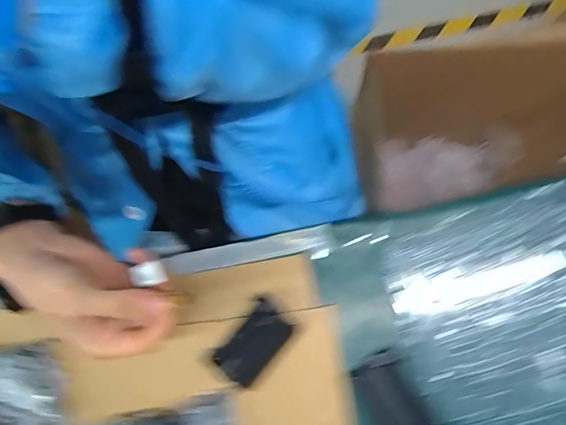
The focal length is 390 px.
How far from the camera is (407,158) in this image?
0.916m

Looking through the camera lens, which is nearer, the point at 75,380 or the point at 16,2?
the point at 16,2

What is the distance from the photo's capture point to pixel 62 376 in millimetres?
336

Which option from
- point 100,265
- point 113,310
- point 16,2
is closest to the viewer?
point 16,2

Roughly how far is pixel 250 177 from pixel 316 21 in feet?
0.695

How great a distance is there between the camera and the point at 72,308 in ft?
0.904

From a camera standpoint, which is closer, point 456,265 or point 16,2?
point 16,2

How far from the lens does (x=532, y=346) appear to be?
0.324m

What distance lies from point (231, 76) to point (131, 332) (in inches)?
8.17

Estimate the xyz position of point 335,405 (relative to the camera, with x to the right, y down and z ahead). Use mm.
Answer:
(43, 156, 319)

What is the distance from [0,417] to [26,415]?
0.022 m

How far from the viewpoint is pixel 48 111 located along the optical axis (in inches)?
13.12

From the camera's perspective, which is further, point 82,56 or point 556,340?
point 556,340

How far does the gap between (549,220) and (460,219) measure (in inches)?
2.77

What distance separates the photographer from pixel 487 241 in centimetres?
33.5

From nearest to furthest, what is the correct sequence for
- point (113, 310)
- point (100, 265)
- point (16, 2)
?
point (16, 2), point (113, 310), point (100, 265)

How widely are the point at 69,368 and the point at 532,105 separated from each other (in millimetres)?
803

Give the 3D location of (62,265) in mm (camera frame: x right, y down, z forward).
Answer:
(-164, 39, 294)

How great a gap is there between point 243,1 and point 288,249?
0.651 feet

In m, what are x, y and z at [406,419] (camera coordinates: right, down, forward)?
(0.099, 0.166, 0.316)

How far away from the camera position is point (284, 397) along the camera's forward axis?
320mm

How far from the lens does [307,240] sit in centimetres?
35.2

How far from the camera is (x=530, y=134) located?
73.4cm
